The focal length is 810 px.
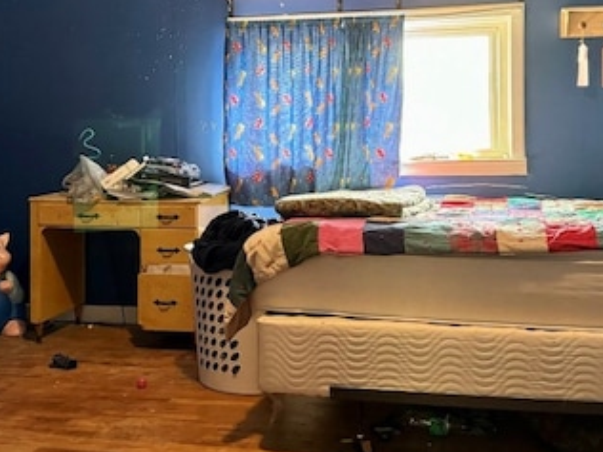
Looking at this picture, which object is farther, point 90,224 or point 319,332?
point 90,224

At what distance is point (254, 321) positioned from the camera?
10.1 feet

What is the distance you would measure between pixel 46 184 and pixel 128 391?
171cm

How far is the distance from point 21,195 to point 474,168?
103 inches

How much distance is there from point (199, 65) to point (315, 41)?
698mm

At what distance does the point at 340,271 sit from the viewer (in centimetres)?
281

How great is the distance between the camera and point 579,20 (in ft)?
12.8

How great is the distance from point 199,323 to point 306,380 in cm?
86

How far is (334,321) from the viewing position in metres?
2.80

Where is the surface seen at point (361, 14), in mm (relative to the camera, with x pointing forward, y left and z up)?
(4114, -314, 1105)

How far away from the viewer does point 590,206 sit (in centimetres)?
349

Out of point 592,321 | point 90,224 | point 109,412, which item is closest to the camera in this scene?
point 592,321

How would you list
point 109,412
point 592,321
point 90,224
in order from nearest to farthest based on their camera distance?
point 592,321, point 109,412, point 90,224

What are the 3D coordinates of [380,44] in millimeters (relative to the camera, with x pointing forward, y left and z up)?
(4089, -409, 936)

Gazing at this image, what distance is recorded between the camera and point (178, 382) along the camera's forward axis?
360 centimetres

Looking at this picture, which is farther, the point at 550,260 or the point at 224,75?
the point at 224,75

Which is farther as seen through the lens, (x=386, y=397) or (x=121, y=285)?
(x=121, y=285)

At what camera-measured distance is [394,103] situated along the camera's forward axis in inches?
161

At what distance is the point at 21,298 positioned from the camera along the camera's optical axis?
4.47 m

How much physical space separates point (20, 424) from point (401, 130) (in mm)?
2232

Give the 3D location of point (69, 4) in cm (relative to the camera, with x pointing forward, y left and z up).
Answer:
(454, 135, 129)

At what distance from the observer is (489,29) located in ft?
13.5

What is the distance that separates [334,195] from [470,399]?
34.0 inches
